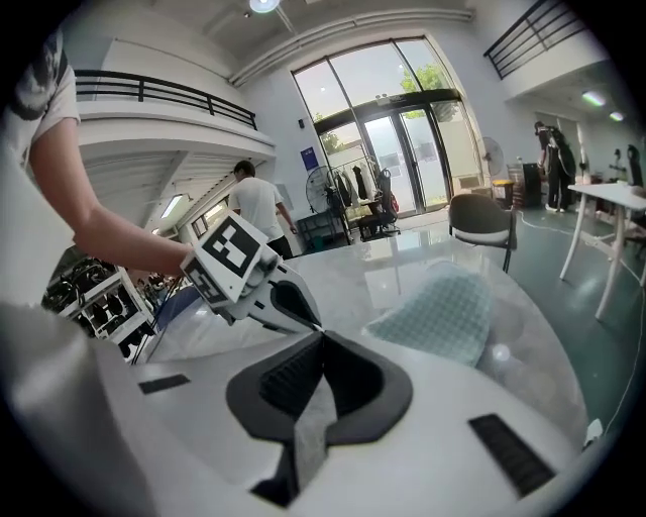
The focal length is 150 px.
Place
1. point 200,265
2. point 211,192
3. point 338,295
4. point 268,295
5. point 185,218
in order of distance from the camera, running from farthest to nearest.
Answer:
point 185,218 → point 211,192 → point 338,295 → point 268,295 → point 200,265

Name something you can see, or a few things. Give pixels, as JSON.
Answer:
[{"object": "pouch", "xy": [443, 314]}]

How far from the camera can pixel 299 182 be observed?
10.558 ft

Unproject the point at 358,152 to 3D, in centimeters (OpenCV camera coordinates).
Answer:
(76.9, -219.5, 286.6)

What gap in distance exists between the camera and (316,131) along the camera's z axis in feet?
9.160

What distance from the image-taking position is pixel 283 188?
10.816 ft

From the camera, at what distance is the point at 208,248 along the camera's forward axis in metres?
0.123

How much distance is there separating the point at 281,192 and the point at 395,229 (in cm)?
254.0

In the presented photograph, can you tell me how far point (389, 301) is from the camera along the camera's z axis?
273mm

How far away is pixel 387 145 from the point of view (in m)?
2.684

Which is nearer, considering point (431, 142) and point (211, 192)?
point (431, 142)

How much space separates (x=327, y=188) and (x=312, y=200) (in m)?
1.127

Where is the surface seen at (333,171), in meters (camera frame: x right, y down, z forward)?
(0.221, -1.763, 2.951)

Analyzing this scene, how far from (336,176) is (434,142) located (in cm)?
230.6

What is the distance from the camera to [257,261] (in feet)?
0.533

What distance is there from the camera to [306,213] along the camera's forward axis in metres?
3.479

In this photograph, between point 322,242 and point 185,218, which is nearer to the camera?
point 322,242

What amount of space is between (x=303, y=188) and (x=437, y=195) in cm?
305.3
